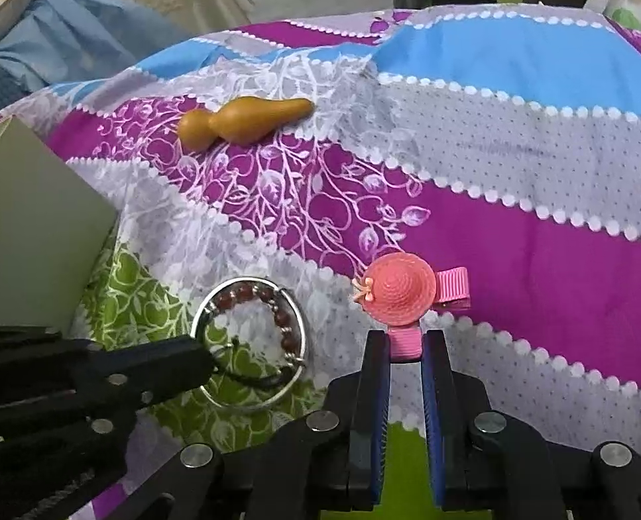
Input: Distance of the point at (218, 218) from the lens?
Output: The distance from the camera to the point at (218, 218) is 21.9 centimeters.
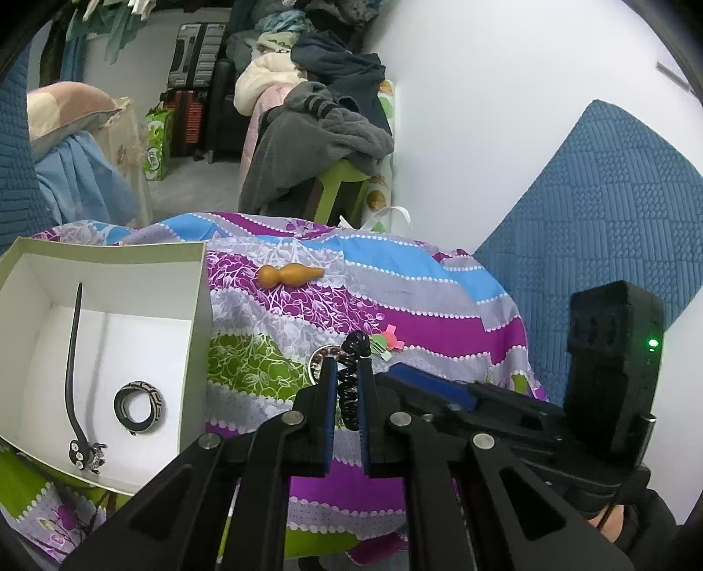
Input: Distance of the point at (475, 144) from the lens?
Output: The distance from the camera to the point at (475, 144) is 53.8 centimeters.
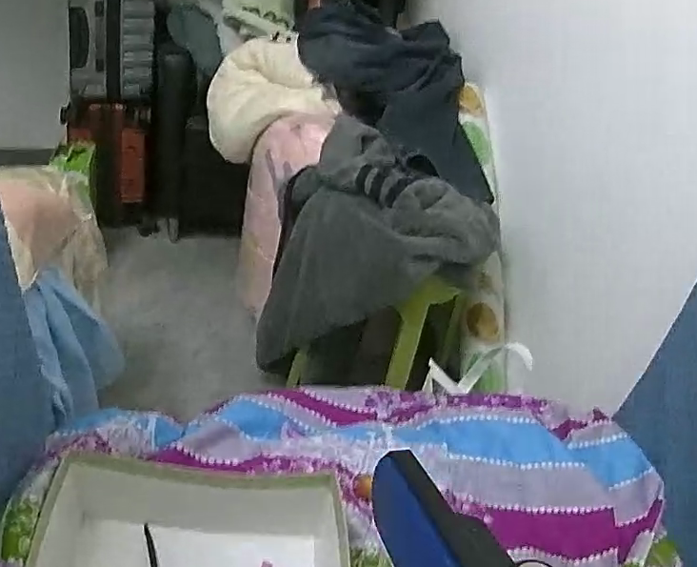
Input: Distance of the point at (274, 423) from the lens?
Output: The distance from the camera to the point at (274, 423) is 69.8 centimeters.
